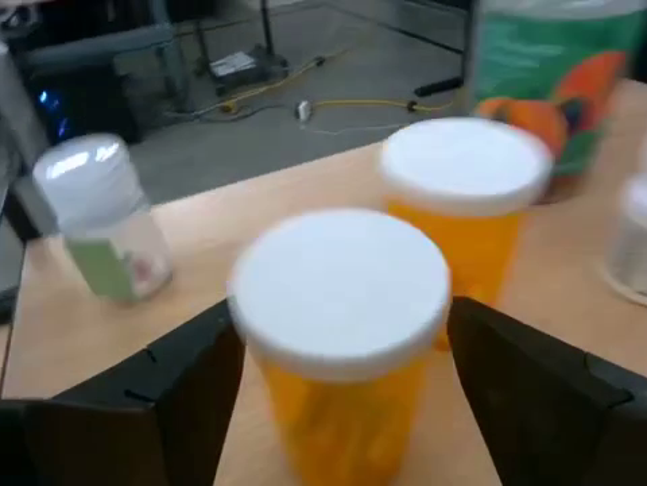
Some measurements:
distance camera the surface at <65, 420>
Looks like 4.3 cm.
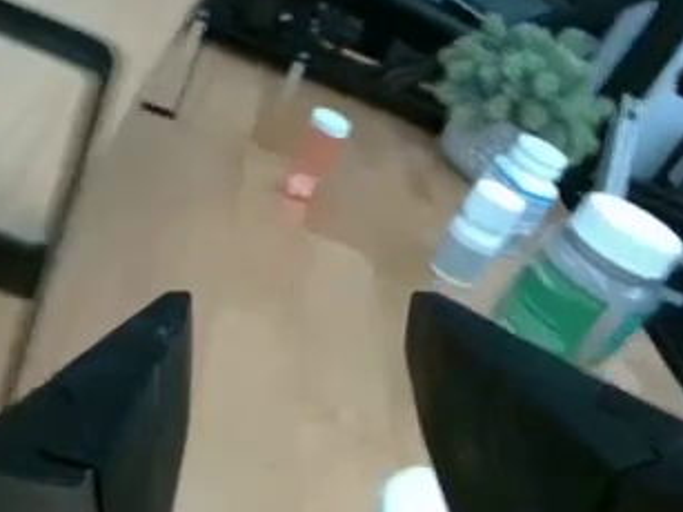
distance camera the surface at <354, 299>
Looks like 43.3 cm.
